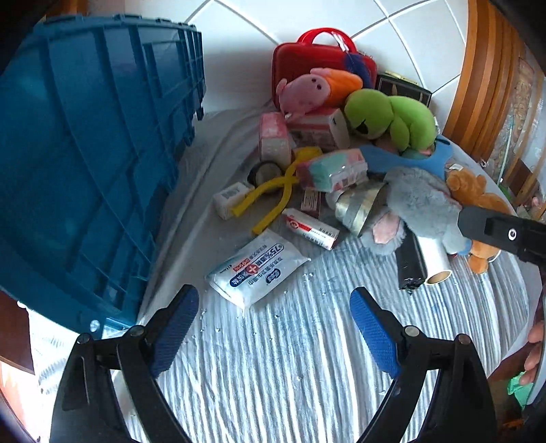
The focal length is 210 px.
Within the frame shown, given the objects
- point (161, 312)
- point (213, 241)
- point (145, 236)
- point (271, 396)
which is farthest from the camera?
point (213, 241)

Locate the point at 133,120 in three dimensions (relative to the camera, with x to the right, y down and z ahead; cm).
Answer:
(-12.4, -9.9, 13.8)

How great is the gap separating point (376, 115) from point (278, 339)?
0.37 metres

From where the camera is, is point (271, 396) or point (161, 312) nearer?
point (161, 312)

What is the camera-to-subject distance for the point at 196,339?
19.9 cm

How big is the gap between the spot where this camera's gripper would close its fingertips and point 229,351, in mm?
122

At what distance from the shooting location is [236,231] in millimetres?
284

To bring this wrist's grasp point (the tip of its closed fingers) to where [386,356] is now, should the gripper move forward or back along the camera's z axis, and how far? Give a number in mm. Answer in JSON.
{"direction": "back", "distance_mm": 66}

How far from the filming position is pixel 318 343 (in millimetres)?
200

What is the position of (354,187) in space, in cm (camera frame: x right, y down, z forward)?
(10.9, -5.7, 26.0)

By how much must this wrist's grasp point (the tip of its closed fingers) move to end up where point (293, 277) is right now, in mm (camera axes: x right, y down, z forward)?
(27, 23, 120)

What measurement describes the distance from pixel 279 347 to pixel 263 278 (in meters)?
0.08

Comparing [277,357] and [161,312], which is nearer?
[161,312]

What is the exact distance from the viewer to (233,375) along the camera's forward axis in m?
0.18

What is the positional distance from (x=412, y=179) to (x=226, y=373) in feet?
1.10

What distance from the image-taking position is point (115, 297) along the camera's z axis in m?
0.14

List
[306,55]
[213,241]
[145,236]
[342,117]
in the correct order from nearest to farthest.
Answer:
1. [145,236]
2. [213,241]
3. [342,117]
4. [306,55]

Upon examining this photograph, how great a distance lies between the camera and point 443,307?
0.691 ft

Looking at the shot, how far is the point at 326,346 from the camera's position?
197 mm

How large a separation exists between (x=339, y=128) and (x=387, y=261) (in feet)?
0.78

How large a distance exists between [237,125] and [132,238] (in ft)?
1.45

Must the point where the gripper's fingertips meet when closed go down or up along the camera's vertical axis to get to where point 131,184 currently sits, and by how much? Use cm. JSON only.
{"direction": "up", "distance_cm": 7.6}

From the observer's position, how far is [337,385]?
0.547ft

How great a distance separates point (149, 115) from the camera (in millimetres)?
168

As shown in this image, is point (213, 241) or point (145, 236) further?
point (213, 241)

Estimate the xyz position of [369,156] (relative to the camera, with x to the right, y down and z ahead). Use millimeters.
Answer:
(164, -125, 313)

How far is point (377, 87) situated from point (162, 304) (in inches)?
30.62
